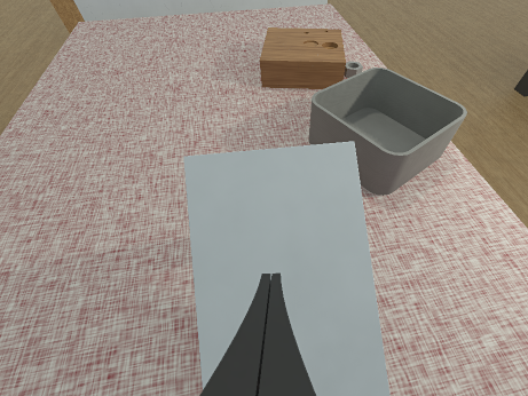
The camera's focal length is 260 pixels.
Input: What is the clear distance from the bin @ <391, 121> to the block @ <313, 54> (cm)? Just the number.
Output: 8
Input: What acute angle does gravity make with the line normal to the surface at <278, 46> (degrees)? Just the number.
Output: 0
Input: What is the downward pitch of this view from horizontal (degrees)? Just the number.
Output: 51
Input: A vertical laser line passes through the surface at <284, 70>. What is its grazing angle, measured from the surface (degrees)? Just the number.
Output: 0
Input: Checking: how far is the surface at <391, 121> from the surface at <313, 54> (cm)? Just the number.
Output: 22
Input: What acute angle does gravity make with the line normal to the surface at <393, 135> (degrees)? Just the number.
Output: 0
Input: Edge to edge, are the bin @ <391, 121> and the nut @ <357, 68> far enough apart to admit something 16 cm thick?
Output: No
